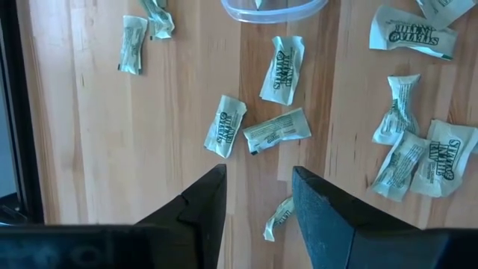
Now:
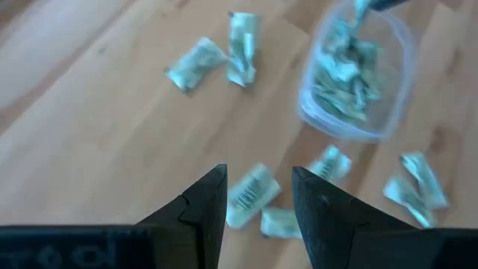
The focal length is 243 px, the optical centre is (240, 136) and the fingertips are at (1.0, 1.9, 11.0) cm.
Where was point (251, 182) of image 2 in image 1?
[221, 116]
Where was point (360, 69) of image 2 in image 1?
out of view
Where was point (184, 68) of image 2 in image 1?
[126, 57]
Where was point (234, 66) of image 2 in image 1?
[156, 21]
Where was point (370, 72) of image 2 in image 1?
out of view
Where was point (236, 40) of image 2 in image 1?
out of view
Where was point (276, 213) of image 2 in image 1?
[253, 130]
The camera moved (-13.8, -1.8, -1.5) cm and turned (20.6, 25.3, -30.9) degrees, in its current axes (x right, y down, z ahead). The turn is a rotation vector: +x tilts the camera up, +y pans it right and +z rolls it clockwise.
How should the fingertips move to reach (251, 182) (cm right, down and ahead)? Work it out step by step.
Match in image 1: (221, 116)
Lens distortion: small
Without the rotation = (221, 116) rotated by (-20.6, -25.3, 30.9) degrees = (94, 165)
Shift in x = 94 - 251 = -157 px
Pixels from centre = 94 - 240 = -146 px
Depth = (focal length * move right - pixels from centre * move ahead) / shift = (243 * (-13.8) - (-146) * (-1.5)) / (-157) = (-3353.4 - 219) / (-157) = -3572.4 / (-157) = 22.8 cm
Right of the camera = (x - centre x) * depth / focal length = (251 - 240) * 22.8 / 243 = 1.0 cm
Down from the camera = (y - centre y) * depth / focal length = (182 - 136) * 22.8 / 243 = 4.3 cm
Offset = (right, down, depth) - fingertips = (1.0, 4.3, 22.8) - (1.0, 1.9, 11.0) = (0.0, 2.4, 11.8) cm
Would closing now pinch that exact spot? no
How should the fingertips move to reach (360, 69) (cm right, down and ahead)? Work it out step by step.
Match in image 1: out of view, so can't triangulate
Depth: about 26.7 cm
Right of the camera: about 13.3 cm
Down from the camera: about -7.5 cm
Offset = (right, down, depth) - fingertips = (13.3, -7.5, 26.7) - (1.0, 1.9, 11.0) = (12.3, -9.4, 15.7) cm
Would closing now pinch that exact spot? no
